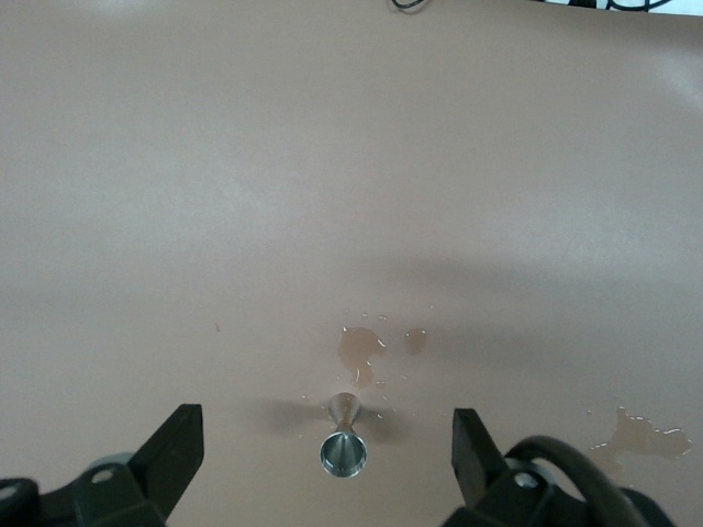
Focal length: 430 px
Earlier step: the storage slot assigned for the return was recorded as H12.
Q1. what is distance of pixel <66, 228> to the camera
In centimetres, please.
A1. 51.5 centimeters.

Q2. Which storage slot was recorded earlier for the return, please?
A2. Slot H12.

Q3. How much more depth does pixel <70, 343> have than pixel <490, 506>, in centimetres?
A3. 43.2 centimeters.

Q4. Tell me the distance from the viewpoint to pixel <521, 343>. In centimetres, please.
A4. 53.8 centimeters.

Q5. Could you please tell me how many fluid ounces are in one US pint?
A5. There are 16 US fluid ounces in one US pint.

Q6. Does pixel <644, 67> or the jigger at <343, 440> sit farther from the camera?
A6. Pixel <644, 67>.

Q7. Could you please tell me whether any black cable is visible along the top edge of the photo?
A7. Yes, there is.

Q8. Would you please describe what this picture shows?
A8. A shiny metal jigger stands on a pale surface with small spills of liquid around it, seen between two black gripper fingers.

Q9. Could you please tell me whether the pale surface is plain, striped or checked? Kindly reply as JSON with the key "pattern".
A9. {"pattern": "plain"}

